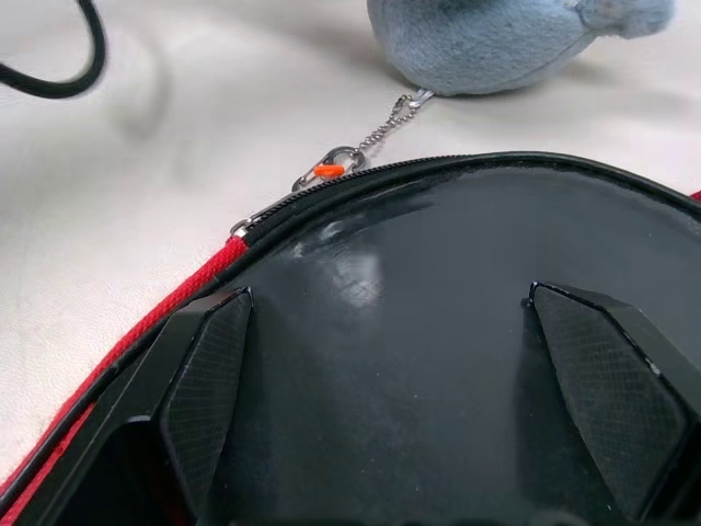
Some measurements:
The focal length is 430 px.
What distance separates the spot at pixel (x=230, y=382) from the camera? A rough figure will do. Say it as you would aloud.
eight centimetres

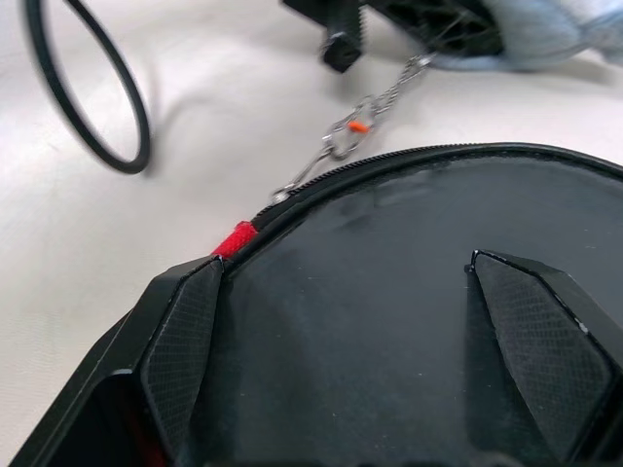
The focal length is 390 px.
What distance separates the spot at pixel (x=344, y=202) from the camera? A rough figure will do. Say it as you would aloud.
eleven centimetres

